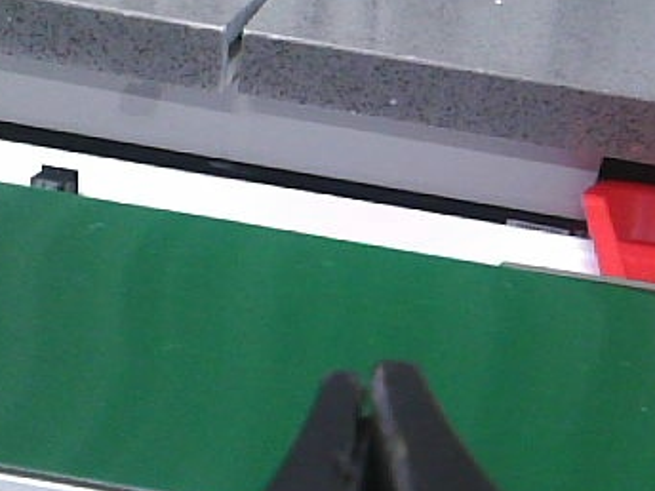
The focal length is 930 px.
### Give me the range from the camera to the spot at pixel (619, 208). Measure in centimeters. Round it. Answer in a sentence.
The estimated depth of the spot at pixel (619, 208) from the camera is 53 cm.

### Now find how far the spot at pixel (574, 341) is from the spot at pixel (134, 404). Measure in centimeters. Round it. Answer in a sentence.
Measured in 3D, the distance from the spot at pixel (134, 404) to the spot at pixel (574, 341) is 15 cm.

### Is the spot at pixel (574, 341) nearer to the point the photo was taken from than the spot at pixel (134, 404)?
No

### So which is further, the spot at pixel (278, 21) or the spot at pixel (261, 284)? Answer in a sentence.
For the spot at pixel (278, 21) versus the spot at pixel (261, 284), the deeper object is the spot at pixel (278, 21).

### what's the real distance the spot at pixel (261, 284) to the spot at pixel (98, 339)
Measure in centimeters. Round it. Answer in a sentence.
The distance separating the spot at pixel (261, 284) and the spot at pixel (98, 339) is roughly 6 cm.

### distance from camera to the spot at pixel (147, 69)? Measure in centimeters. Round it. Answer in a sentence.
From where the picture was taken, the spot at pixel (147, 69) is about 53 cm away.

